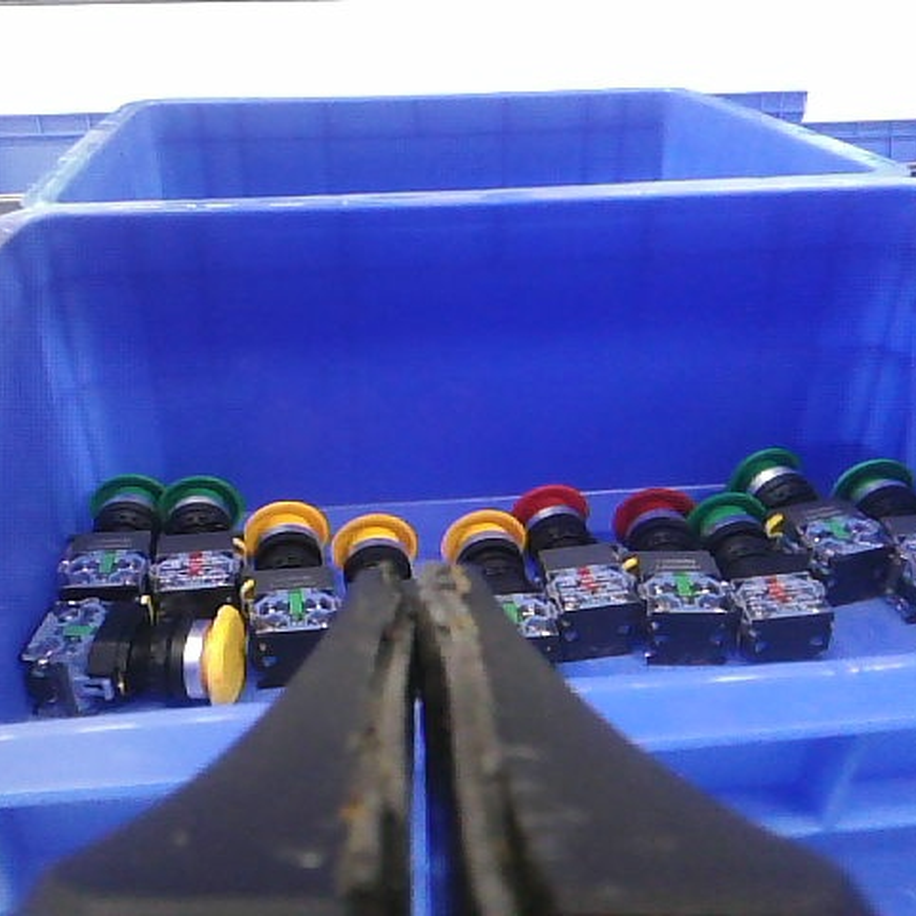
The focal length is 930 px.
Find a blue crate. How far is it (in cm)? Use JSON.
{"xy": [260, 147], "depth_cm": 71.8}
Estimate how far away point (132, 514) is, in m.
0.423
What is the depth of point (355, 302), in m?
0.430
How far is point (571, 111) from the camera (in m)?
0.729
